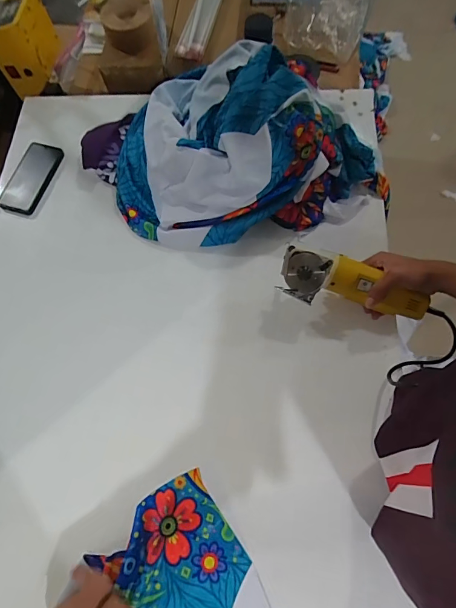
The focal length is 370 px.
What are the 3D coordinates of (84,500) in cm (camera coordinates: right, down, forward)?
(-22.5, 30.8, 58.3)

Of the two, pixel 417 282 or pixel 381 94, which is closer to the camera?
pixel 417 282

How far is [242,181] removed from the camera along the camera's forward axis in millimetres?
619

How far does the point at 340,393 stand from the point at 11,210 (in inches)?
28.86

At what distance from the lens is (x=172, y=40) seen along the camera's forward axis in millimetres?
870

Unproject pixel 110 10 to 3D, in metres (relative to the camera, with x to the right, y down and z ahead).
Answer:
(-0.255, -0.640, 0.810)

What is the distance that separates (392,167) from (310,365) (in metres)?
1.369

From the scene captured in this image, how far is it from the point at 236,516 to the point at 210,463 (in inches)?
3.33

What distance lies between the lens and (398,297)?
0.594 meters

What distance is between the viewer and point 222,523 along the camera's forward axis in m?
0.555

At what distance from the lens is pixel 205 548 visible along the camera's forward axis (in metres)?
0.544

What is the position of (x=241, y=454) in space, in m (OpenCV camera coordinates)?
(0.021, 0.245, 0.603)

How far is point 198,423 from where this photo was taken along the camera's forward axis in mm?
627

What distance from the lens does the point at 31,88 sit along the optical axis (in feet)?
3.037

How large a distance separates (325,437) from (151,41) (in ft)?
2.735

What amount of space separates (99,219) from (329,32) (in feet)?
2.559

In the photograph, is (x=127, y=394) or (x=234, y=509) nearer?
(x=234, y=509)

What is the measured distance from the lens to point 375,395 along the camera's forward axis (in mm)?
613

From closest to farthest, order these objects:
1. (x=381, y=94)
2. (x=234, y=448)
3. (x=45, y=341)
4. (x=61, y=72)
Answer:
1. (x=234, y=448)
2. (x=45, y=341)
3. (x=61, y=72)
4. (x=381, y=94)

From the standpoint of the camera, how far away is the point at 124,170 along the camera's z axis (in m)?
0.735

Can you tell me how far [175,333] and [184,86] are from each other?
45.6cm

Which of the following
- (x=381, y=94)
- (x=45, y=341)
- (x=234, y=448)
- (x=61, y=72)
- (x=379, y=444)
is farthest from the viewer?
(x=381, y=94)

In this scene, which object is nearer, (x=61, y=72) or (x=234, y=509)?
(x=234, y=509)
